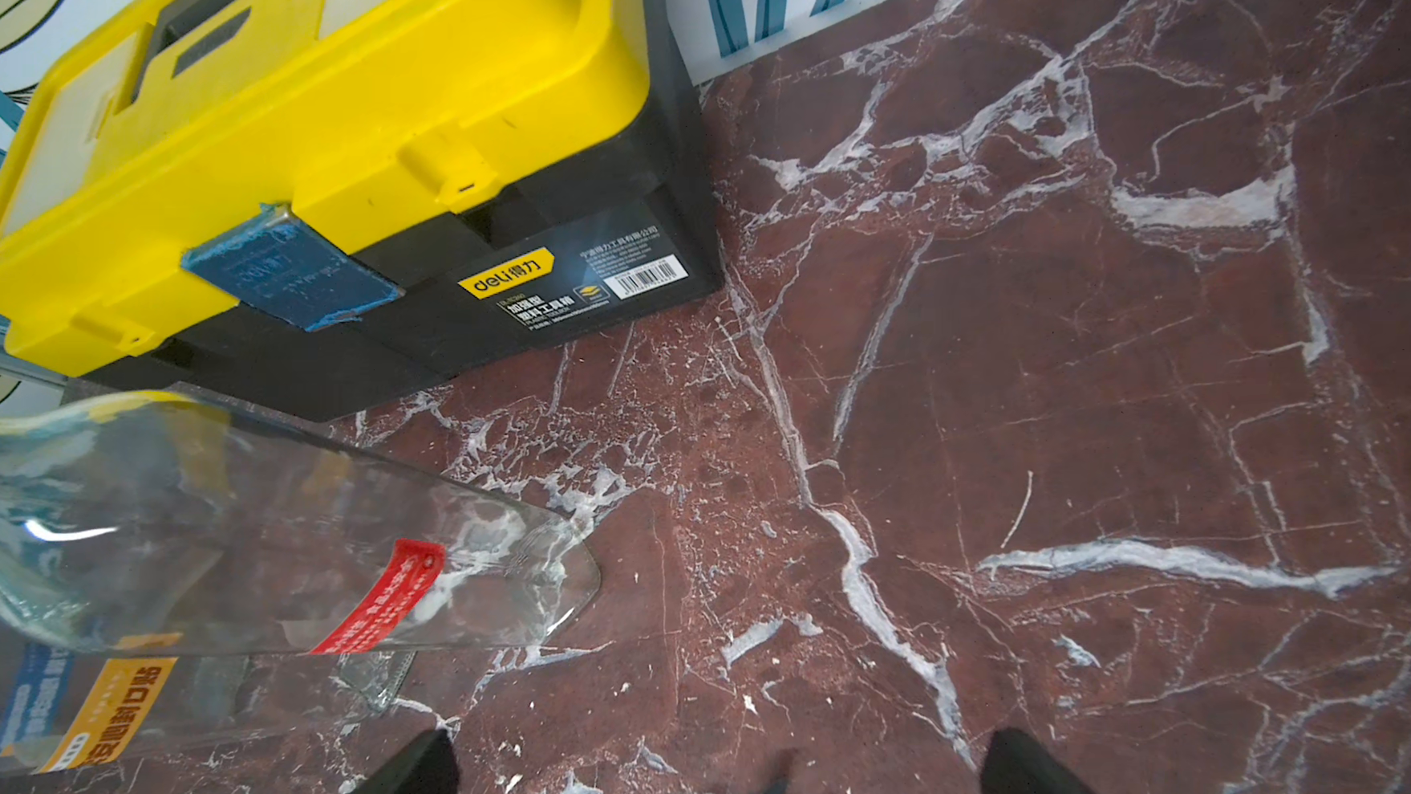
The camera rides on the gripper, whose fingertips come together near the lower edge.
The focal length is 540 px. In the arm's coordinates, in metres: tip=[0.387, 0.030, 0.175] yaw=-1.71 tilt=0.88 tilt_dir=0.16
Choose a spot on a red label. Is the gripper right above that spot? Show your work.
Red label: pixel (415, 568)
Spot straight below the gripper: (840, 707)
Offset right in the picture ≈ -0.125 m
Offset up in the picture ≈ 0.044 m
Picture right, in the arm's axes = (cos(yaw), sin(yaw)) = (cos(-1.71), sin(-1.71)) = (-0.139, -0.990)
Picture up, in the arm's axes = (-sin(yaw), cos(yaw)) = (0.990, -0.139)
Move = offset right · picture right + offset up · picture up = -0.125 · (-0.139, -0.990) + 0.044 · (0.990, -0.139) = (0.061, 0.118) m
New position = tip + move = (0.387, 0.030) + (0.061, 0.118) = (0.448, 0.148) m
Distance to move = √(0.061² + 0.118²) = 0.133 m
Lined up (within 0.02 m)? 0.133 ≥ 0.02, so no
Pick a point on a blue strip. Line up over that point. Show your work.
Blue strip: pixel (736, 32)
Spot straight below the gripper: (840, 707)
Offset right in the picture ≈ -0.040 m
Offset up in the picture ≈ 0.411 m
Picture right, in the arm's axes = (cos(yaw), sin(yaw)) = (cos(-1.71), sin(-1.71)) = (-0.139, -0.990)
Picture up, in the arm's axes = (-sin(yaw), cos(yaw)) = (0.990, -0.139)
Move = offset right · picture right + offset up · picture up = -0.040 · (-0.139, -0.990) + 0.411 · (0.990, -0.139) = (0.412, -0.018) m
New position = tip + move = (0.387, 0.030) + (0.412, -0.018) = (0.799, 0.012) m
Distance to move = √(0.412² + (-0.018)²) = 0.412 m
Already lined up (within 0.02 m)? 0.412 ≥ 0.02, so no
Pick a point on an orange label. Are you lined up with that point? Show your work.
Orange label: pixel (131, 682)
Spot straight below the gripper: (840, 707)
Offset right in the picture ≈ -0.253 m
Offset up in the picture ≈ 0.008 m
Picture right, in the arm's axes = (cos(yaw), sin(yaw)) = (cos(-1.71), sin(-1.71)) = (-0.139, -0.990)
Picture up, in the arm's axes = (-sin(yaw), cos(yaw)) = (0.990, -0.139)
Move = offset right · picture right + offset up · picture up = -0.253 · (-0.139, -0.990) + 0.008 · (0.990, -0.139) = (0.043, 0.249) m
New position = tip + move = (0.387, 0.030) + (0.043, 0.249) = (0.430, 0.279) m
Distance to move = √(0.043² + 0.249²) = 0.253 m
Lined up (within 0.02 m)? 0.253 ≥ 0.02, so no
